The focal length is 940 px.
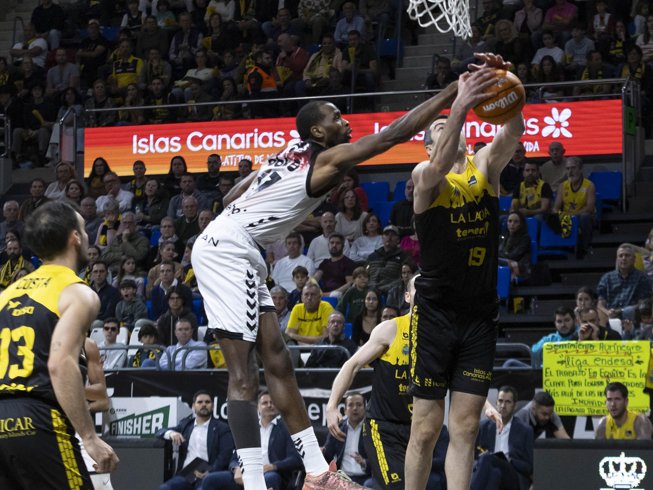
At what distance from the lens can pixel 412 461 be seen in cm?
520

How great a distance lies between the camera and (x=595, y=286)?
12779 mm

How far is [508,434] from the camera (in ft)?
31.1

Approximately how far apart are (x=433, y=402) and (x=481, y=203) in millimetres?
1124

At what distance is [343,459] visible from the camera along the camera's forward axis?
9.58 metres

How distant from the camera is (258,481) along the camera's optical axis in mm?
5142

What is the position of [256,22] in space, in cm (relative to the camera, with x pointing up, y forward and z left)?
(439, 1861, 138)

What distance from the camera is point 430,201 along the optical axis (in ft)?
16.7

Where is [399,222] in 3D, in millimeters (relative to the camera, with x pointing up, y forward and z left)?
(335, 13877, -1071)

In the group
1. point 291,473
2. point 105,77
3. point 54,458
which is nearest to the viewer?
point 54,458

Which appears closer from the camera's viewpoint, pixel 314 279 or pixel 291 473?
pixel 291 473

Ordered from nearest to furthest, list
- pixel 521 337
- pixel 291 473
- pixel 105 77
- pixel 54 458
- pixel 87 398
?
pixel 54 458
pixel 87 398
pixel 291 473
pixel 521 337
pixel 105 77

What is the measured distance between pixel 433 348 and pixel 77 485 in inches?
79.5

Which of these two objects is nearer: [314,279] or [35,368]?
[35,368]

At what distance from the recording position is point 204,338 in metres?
12.3

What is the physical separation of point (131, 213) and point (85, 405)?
11172 millimetres

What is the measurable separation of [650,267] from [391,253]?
331 centimetres

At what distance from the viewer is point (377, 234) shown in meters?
13.7

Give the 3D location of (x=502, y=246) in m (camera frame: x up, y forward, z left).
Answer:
(-0.02, 12.87, -2.41)

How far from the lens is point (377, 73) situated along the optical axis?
54.3 feet

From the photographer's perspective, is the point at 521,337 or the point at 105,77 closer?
the point at 521,337

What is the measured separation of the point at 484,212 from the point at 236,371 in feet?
5.28

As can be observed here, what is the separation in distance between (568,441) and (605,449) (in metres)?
0.33
